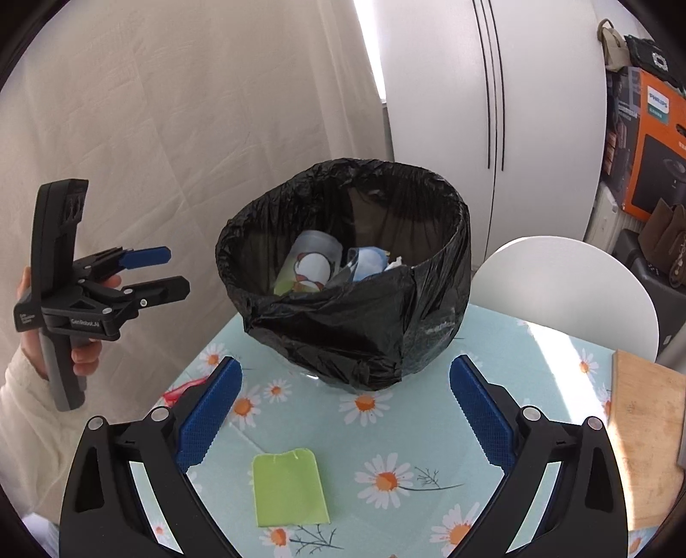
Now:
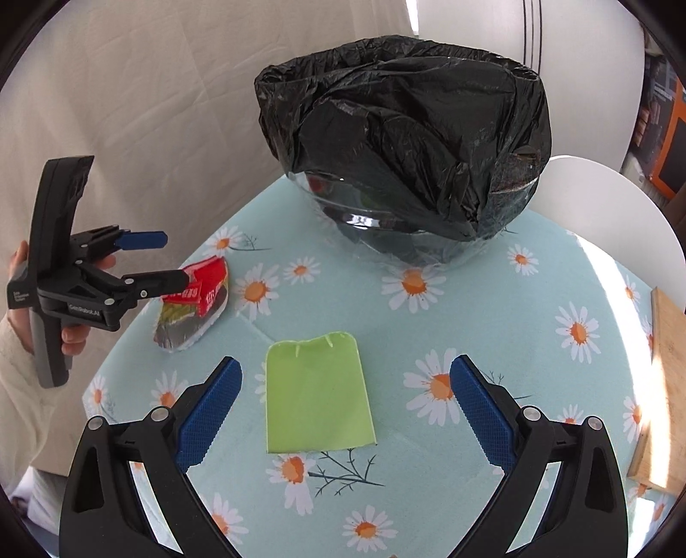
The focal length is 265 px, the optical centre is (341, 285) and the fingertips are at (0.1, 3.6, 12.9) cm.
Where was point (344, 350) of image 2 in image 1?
[306, 461]
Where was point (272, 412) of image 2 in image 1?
[260, 500]
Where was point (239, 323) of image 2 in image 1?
[232, 431]
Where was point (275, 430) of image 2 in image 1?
[262, 512]
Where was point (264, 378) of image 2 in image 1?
[252, 476]
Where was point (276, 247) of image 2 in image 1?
[256, 368]
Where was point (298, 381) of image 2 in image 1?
[275, 481]
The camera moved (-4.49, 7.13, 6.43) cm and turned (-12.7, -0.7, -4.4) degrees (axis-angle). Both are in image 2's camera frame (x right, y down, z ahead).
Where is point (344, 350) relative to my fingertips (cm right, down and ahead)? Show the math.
Match in image 1: (306, 461)
Lens distortion: too large to triangulate
Estimated depth ≈ 18.3 cm
Right of the camera = (x − centre x) × depth / focal length = (344 − 341) × 18.3 / 265 = 0.2 cm
Down from the camera = (y − centre y) × depth / focal length = (350 − 285) × 18.3 / 265 = 4.5 cm
Offset = (right, down, depth) − fingertips = (0.2, 4.5, 18.3) − (0.1, 3.6, 12.9) = (0.1, 0.9, 5.4) cm
Between the fingers? no
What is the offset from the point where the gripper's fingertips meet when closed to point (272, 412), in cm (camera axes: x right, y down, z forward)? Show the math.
Match in image 1: (260, 500)
Lens distortion: too large to triangulate
Estimated depth ≈ 17.0 cm
Right of the camera ≈ -5.0 cm
Down from the camera ≈ 9.1 cm
Offset = (right, down, depth) − fingertips = (-5.0, 9.1, 17.0) − (0.1, 3.6, 12.9) = (-5.1, 5.5, 4.1) cm
Between the fingers? no
